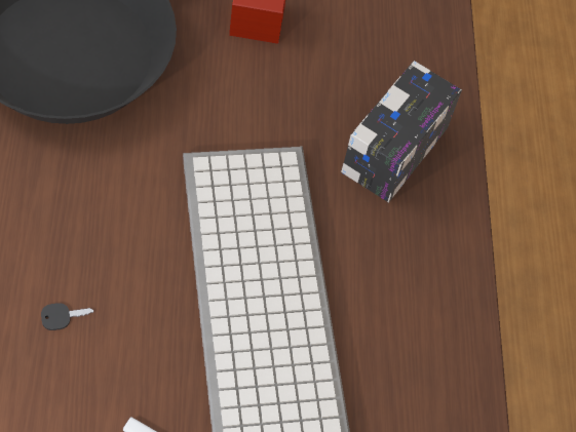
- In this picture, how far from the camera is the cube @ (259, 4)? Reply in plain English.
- Around 139 cm.
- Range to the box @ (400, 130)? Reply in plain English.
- That's 130 cm.
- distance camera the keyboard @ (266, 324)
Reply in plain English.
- I'd say 124 cm.
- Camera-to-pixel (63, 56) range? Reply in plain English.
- It's roughly 139 cm from the lens.
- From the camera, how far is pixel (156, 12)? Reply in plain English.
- It's 141 cm away.
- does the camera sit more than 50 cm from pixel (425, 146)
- Yes
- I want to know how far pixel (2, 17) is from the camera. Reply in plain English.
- 141 cm or so.
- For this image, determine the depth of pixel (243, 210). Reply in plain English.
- Close to 130 cm.
